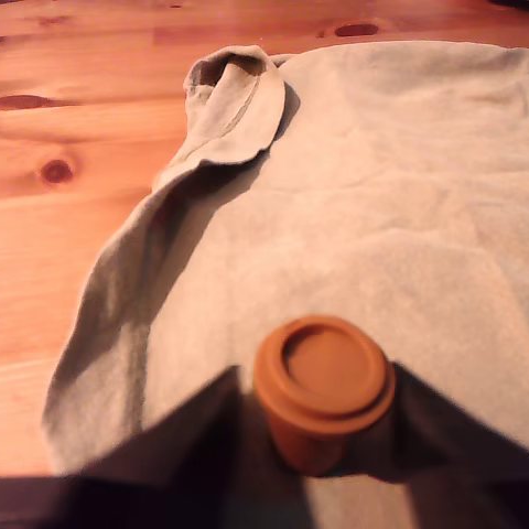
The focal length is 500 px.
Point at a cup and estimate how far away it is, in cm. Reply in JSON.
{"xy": [324, 379], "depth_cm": 10.2}
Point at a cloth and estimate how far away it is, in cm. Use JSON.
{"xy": [436, 195], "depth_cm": 20.5}
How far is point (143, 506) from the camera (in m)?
0.07
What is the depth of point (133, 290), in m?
0.15
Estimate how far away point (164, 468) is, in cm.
7.9
